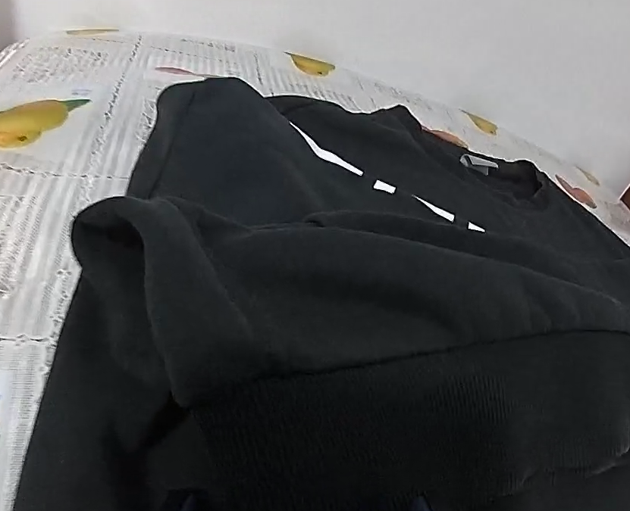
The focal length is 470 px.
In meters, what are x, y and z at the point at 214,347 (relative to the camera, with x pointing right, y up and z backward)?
(-0.023, -0.021, -0.104)

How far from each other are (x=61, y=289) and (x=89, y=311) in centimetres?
3.8

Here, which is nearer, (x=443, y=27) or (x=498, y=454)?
(x=498, y=454)

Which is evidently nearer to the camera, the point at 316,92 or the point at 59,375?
the point at 59,375

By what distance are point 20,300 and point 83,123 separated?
0.507 feet

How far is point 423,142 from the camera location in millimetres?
373

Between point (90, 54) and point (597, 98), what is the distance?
656mm

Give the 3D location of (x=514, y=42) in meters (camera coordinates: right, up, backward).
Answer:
(0.247, 0.289, -0.519)

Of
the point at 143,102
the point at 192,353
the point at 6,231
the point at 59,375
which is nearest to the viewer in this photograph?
the point at 192,353

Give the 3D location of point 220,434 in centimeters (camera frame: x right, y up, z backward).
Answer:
(-2.2, -4.1, -10.0)

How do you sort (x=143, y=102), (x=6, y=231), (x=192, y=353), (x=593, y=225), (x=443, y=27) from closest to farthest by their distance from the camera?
(x=192, y=353), (x=6, y=231), (x=143, y=102), (x=593, y=225), (x=443, y=27)

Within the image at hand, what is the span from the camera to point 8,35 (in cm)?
40.3

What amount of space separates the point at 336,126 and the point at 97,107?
170 millimetres

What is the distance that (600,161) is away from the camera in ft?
2.22

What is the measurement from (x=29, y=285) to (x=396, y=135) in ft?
0.90

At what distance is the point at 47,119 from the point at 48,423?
22.5 centimetres

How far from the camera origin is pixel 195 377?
0.331 ft

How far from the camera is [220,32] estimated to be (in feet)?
1.56

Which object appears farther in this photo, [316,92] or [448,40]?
[448,40]

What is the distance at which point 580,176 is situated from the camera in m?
0.64

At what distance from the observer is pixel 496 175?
0.40 metres

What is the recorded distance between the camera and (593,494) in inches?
6.40

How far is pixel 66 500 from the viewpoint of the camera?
0.10 metres
